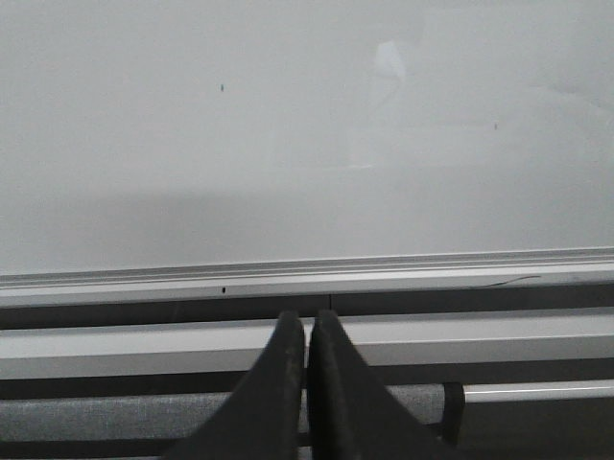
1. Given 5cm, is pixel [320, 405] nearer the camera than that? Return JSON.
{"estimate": false}
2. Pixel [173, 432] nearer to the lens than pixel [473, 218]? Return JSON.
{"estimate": false}
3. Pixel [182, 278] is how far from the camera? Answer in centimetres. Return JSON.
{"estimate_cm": 24.0}
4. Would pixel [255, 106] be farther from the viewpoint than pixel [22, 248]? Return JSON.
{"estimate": false}
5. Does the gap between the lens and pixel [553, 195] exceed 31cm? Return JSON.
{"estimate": false}
